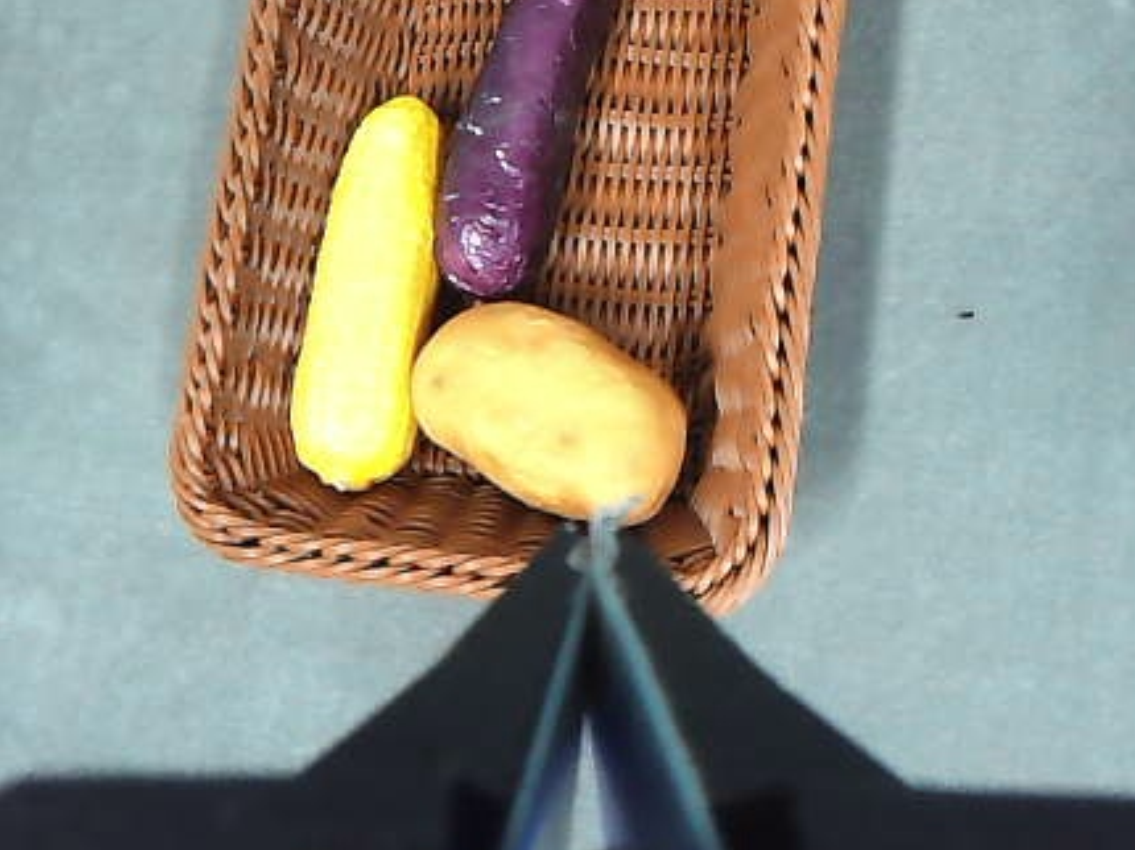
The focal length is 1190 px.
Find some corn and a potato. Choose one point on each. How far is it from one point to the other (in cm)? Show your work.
Corn: pixel (368, 296), depth ≈ 37.9 cm
Potato: pixel (550, 413), depth ≈ 34.6 cm
Difference across the image ≈ 6.9 cm
Depth difference = 37.9 − 34.6 = 3.3 cm
Distance = √(difference across the image² + depth difference²) = √(6.9² + 3.3²) = 7.6 cm
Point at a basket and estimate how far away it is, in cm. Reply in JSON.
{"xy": [793, 296], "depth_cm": 35.0}
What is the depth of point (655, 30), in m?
0.425
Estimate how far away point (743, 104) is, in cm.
40.8
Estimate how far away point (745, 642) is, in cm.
39.4
